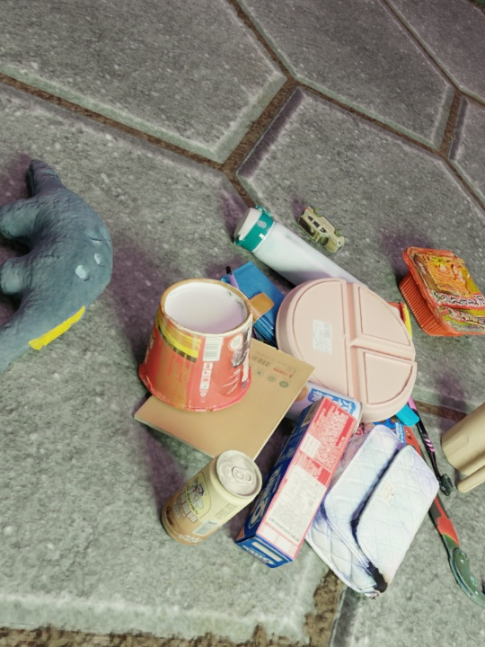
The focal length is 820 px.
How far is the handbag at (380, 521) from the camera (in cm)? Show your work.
Edges: (407, 444), (338, 577)
Real span across the line of sight: about 18.6 cm
Span in the image = sqrt((407 - 338)^2 + (577 - 444)^2) = 150 px
Distance from the camera = focal length * real span / span in the image = 820 * 18.6 / 150 = 101.7 cm
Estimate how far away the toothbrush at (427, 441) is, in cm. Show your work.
Edges: (410, 397), (450, 493)
Real span across the line of sight: about 15.6 cm
Span in the image = sqrt((450 - 410)^2 + (493 - 397)^2) = 104 px
Distance from the camera = focal length * real span / span in the image = 820 * 15.6 / 104 = 123.0 cm
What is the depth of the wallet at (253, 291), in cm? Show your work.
Edges: (226, 266), (271, 346)
Real span across the line of sight: about 13.2 cm
Span in the image = sqrt((271 - 226)^2 + (346 - 266)^2) = 92 px
Distance from the camera = focal length * real span / span in the image = 820 * 13.2 / 92 = 117.7 cm
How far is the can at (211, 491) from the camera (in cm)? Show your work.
Edges: (169, 535), (253, 461)
Real span across the line of sight: about 11.8 cm
Span in the image = sqrt((253 - 169)^2 + (535 - 461)^2) = 112 px
Distance from the camera = focal length * real span / span in the image = 820 * 11.8 / 112 = 86.4 cm
